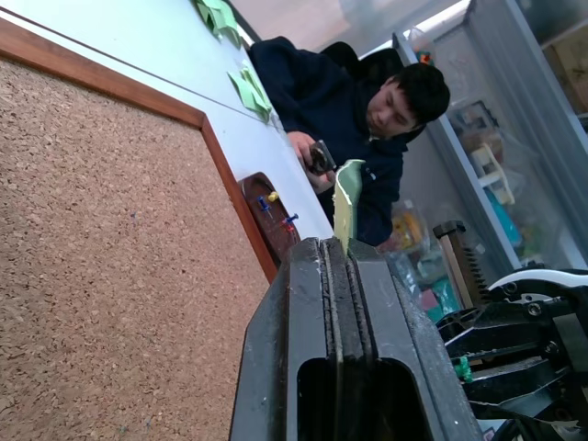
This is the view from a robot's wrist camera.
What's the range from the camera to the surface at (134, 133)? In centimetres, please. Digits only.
19.6
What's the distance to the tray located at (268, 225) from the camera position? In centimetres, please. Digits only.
33.0
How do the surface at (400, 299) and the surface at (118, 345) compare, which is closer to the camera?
surface at (400, 299)
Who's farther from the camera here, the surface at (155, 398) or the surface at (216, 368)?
surface at (216, 368)
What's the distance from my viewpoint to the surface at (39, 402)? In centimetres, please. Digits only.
9.9
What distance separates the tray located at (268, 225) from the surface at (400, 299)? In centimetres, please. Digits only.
26.5
